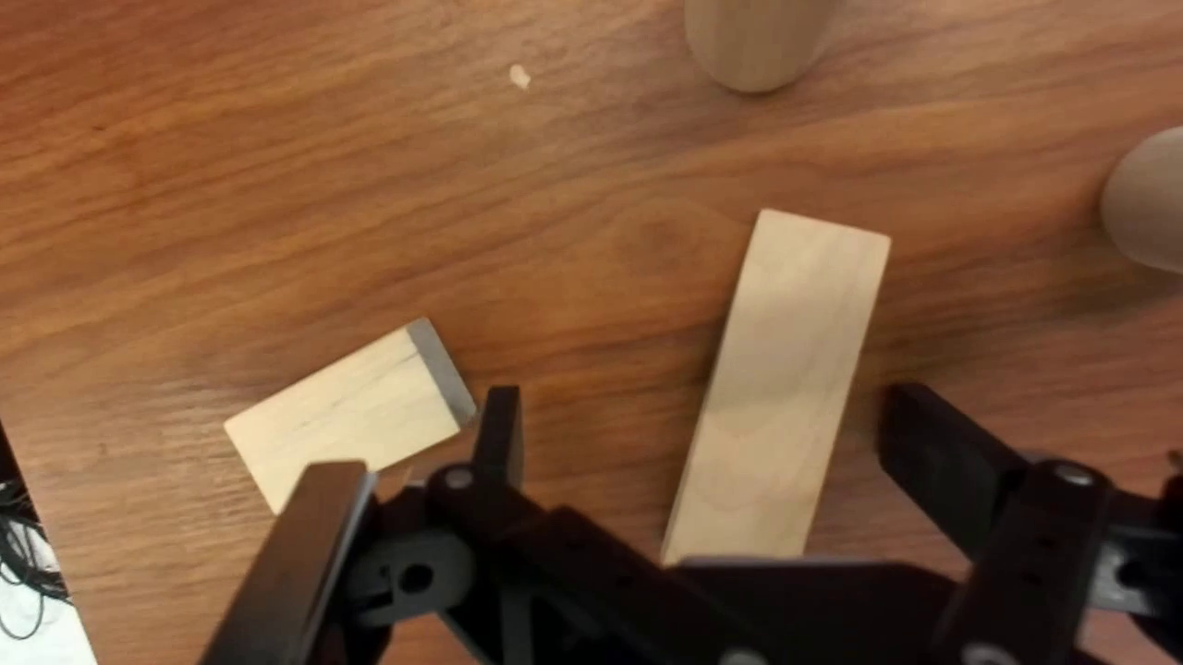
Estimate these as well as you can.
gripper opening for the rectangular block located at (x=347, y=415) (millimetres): 30
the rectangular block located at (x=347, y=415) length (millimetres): 63
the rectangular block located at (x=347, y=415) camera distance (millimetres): 175
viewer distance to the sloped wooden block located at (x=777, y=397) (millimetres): 162
